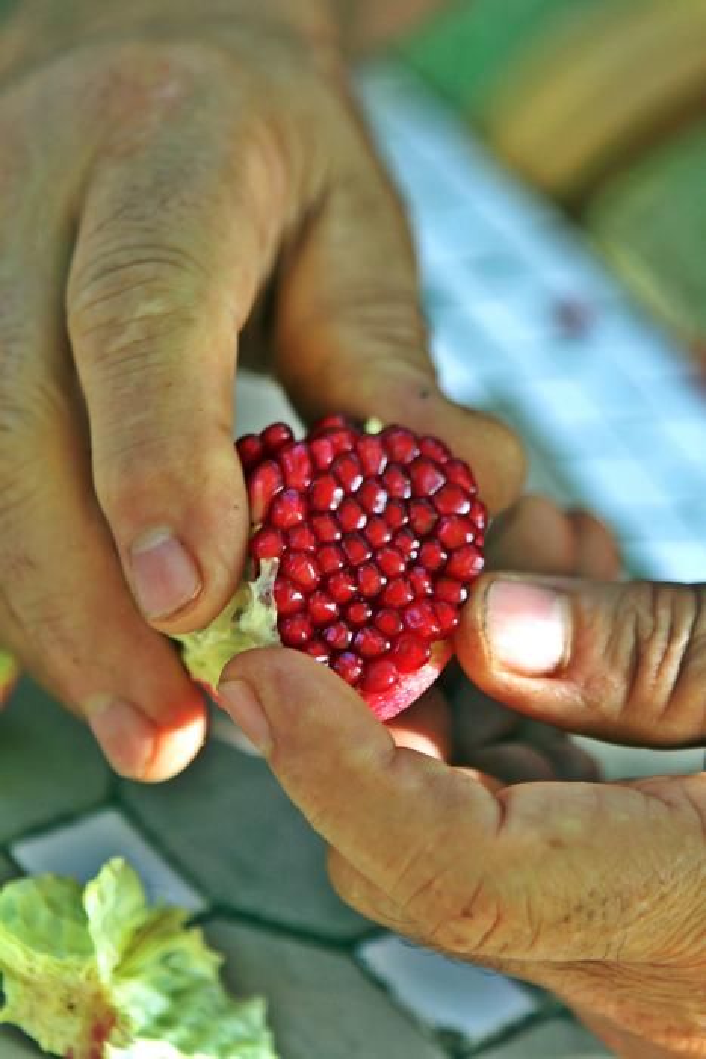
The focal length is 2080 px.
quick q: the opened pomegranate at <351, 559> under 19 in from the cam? Yes.
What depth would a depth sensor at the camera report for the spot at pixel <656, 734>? 13.0 in.
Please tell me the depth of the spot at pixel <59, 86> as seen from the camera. 15.1 in.
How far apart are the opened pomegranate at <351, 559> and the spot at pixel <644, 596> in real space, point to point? 1.9 in.
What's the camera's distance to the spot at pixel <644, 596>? 12.9 in.
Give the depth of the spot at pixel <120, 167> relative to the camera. 14.0 in.
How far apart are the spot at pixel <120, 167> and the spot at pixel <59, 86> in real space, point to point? 1.5 in.
